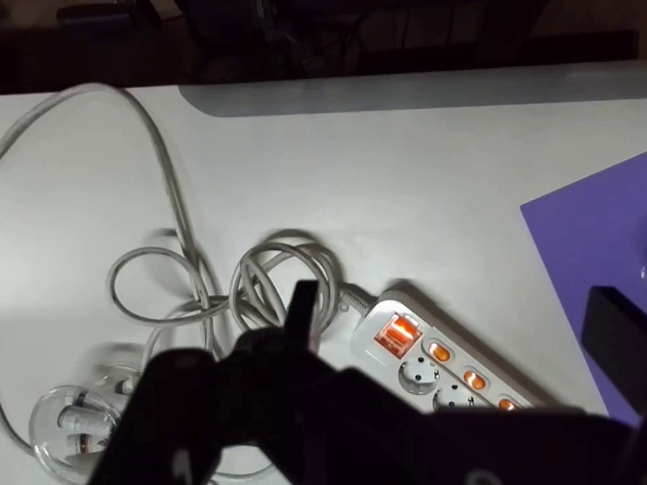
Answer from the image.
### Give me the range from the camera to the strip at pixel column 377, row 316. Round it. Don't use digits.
forty-seven centimetres

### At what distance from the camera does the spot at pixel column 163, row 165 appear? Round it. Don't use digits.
fifty-four centimetres

